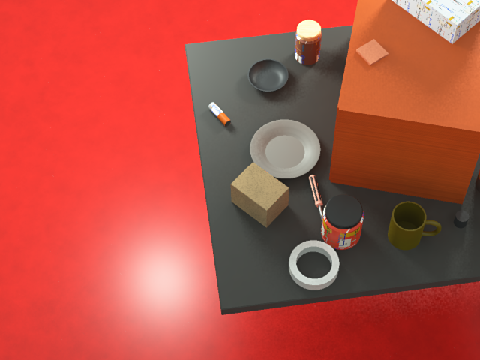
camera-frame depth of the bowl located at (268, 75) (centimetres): 244
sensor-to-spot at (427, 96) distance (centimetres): 207
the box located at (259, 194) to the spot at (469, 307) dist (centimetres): 90
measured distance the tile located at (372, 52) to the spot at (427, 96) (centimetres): 15
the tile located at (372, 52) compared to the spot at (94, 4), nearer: tile located at (372, 52)
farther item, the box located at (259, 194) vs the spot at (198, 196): spot at (198, 196)
